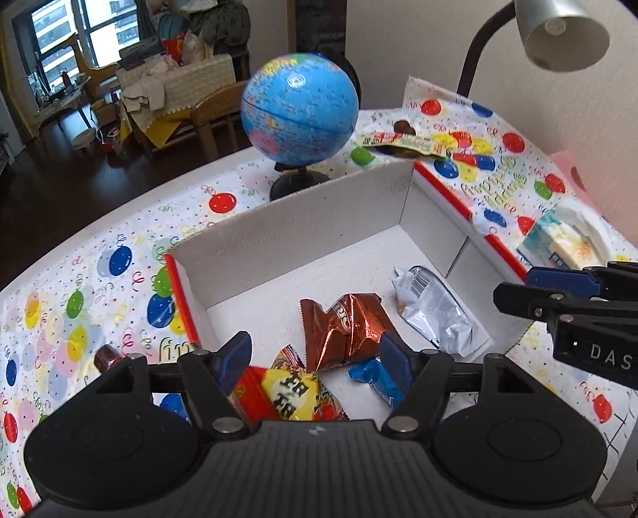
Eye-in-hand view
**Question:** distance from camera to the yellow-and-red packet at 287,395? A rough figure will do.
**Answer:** 8 inches

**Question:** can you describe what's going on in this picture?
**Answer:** a black gripper is reaching over an open white box with some shiny wrapped packets in it, on a table with a colorful party-style cover. a globe and a desk lamp are nearby, and another black gripper arm comes in from the right. behind the table there's a room with a dark floor, some furniture and a window.

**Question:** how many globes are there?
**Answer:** just one

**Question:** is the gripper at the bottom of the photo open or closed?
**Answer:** it's open, with its two fingers spread apart.

